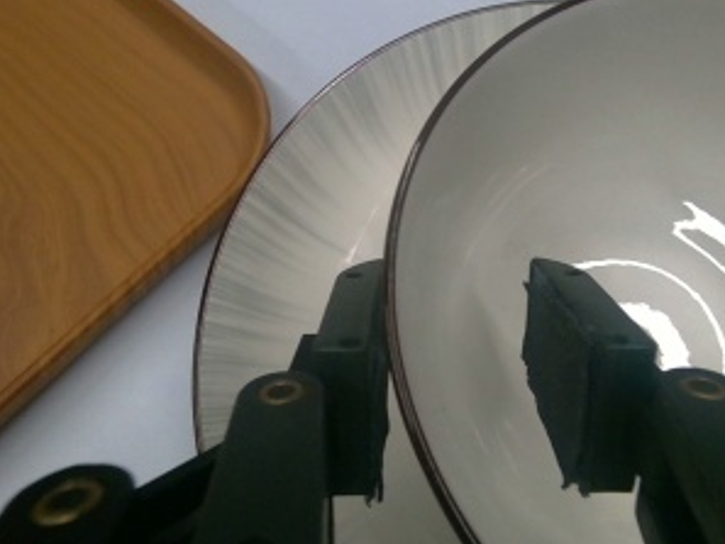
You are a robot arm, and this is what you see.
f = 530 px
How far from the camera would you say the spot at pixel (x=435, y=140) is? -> 8.0 centimeters from the camera.
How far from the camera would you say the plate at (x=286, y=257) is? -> 12.9 centimeters from the camera.
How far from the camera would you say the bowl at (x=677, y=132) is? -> 11.0 centimeters from the camera.
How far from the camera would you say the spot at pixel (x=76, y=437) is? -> 13.8 centimeters from the camera.
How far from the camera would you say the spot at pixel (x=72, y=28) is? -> 17.5 centimeters from the camera.
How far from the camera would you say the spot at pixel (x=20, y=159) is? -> 16.0 centimeters from the camera.
